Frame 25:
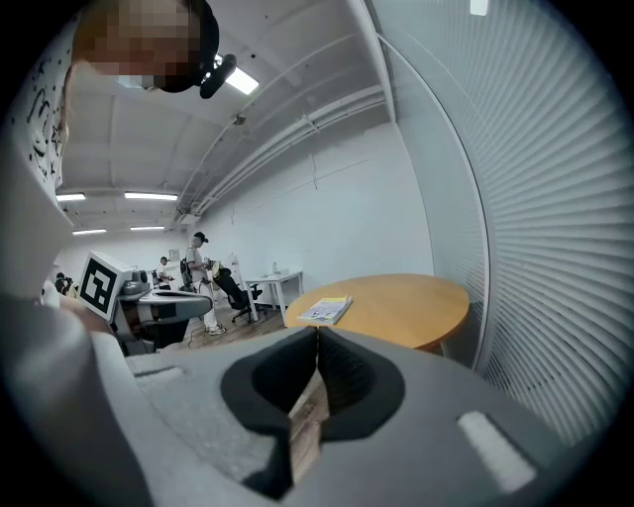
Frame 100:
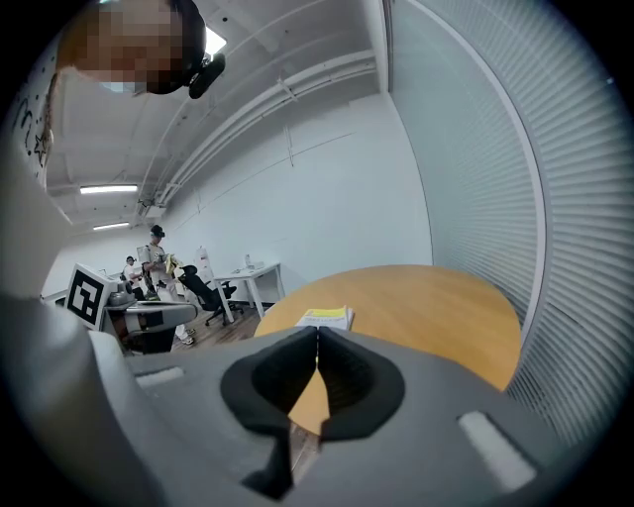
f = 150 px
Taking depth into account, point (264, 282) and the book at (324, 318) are 206 centimetres apart.
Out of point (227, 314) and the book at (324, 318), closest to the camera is the book at (324, 318).
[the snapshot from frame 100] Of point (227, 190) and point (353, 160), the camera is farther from point (227, 190).
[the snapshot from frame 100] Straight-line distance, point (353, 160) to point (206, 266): 353 centimetres.
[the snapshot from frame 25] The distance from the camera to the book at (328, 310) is 68 centimetres.
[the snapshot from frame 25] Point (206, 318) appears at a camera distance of 207 centimetres.
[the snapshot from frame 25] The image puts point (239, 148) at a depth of 278 centimetres.
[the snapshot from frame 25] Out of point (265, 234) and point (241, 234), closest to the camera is point (265, 234).
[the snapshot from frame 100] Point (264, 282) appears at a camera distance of 235 centimetres.
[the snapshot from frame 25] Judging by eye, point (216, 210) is 405 centimetres from the camera.
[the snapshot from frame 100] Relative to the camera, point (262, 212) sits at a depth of 215 centimetres.
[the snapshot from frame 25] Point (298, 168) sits 244 centimetres from the camera.
